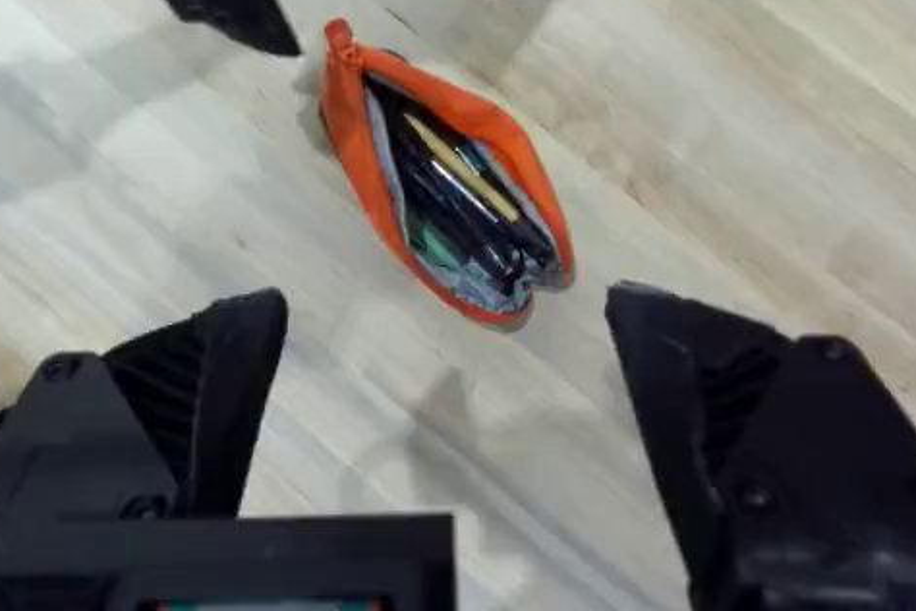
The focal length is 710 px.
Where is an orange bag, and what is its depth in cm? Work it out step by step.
Location: (372, 82)
Edges: (327, 61), (552, 285)
Apparent size = sqrt((552 - 327)**2 + (285 - 61)**2) = 317 px
True size ~ 21.7 cm
Depth = focal length * true size / apparent size = 710 * 21.7 / 317 = 48.6 cm
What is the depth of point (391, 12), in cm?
55.4
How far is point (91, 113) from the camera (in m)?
0.551
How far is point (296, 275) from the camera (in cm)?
52.7
